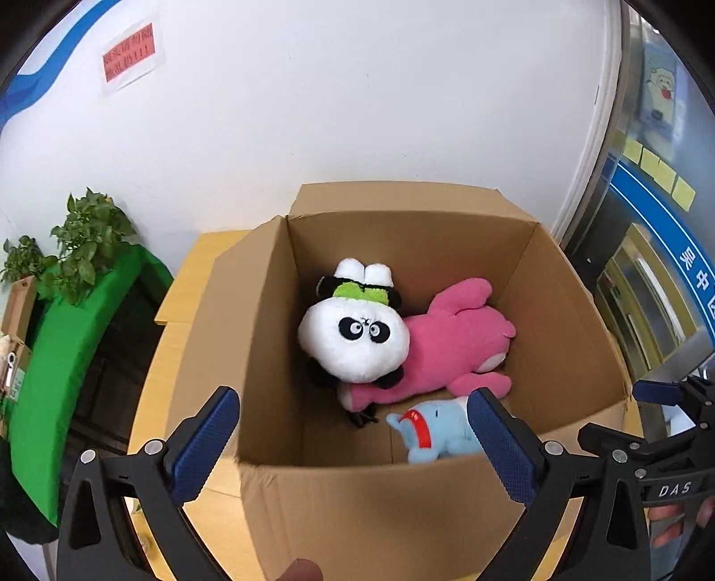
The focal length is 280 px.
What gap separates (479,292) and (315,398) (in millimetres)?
359

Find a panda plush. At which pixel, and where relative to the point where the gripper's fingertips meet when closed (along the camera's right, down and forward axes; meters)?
[353, 335], offset (-0.001, 0.003, 0.224)

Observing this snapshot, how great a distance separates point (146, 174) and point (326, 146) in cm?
62.6

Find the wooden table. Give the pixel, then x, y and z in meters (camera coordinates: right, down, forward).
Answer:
[148, 402], at (-0.498, 0.233, 0.495)

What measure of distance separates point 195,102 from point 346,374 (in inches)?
30.86

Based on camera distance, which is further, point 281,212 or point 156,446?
point 281,212

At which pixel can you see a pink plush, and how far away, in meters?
(452, 344), 0.450 meters

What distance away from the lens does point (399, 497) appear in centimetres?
18.0

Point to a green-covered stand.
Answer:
(67, 353)

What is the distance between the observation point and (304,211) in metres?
0.388

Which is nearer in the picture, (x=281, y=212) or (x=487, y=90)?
(x=487, y=90)

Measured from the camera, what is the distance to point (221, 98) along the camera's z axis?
19.87 inches

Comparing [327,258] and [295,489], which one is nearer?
[295,489]

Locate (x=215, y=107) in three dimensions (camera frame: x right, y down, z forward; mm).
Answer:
(-371, -532, 518)

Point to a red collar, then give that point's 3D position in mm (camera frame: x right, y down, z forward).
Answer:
(420, 429), at (90, 168, 343)

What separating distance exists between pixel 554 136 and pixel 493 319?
59.0 cm

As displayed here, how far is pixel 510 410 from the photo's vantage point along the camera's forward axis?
43.9 cm

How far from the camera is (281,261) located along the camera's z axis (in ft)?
1.186

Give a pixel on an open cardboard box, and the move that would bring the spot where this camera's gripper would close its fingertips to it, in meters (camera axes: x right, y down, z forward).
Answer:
(268, 313), offset (-0.097, -0.027, 0.173)

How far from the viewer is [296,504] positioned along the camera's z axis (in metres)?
0.178

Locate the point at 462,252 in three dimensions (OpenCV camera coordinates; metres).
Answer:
(0.182, -0.091, 0.432)

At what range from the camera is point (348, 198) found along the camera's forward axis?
1.384 feet

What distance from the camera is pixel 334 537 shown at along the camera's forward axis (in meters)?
0.171
